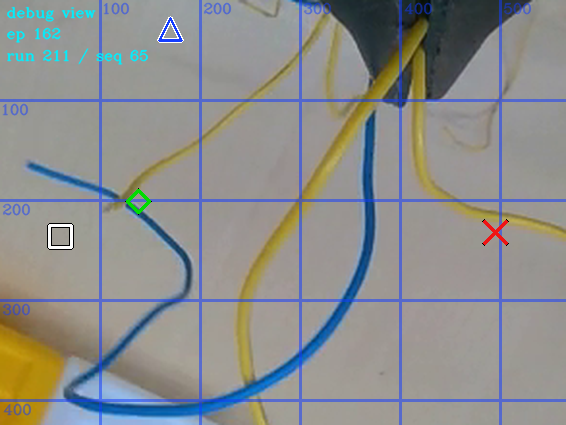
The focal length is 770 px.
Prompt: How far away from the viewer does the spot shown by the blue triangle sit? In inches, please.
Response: 13.0 inches.

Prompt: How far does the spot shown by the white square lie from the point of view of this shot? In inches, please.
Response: 14.6 inches.

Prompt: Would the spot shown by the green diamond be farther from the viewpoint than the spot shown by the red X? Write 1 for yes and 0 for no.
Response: 0

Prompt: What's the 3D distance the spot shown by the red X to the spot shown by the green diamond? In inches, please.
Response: 7.8 inches.

